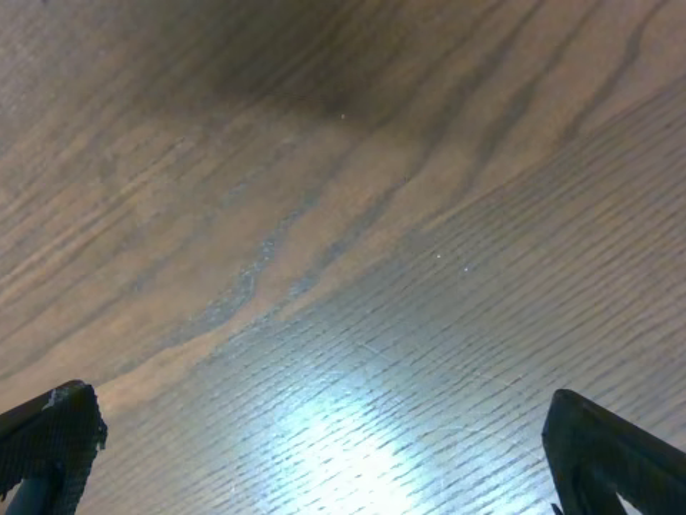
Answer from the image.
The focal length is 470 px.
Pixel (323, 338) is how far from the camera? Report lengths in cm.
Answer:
21.0
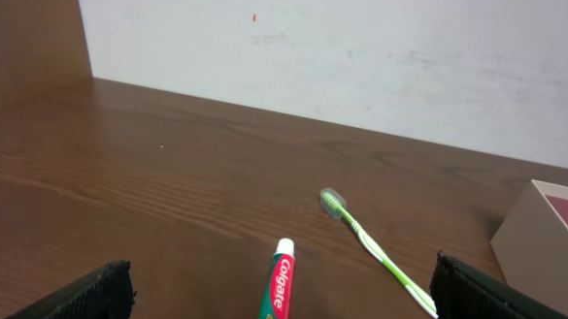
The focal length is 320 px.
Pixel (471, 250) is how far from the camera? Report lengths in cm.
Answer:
35.7
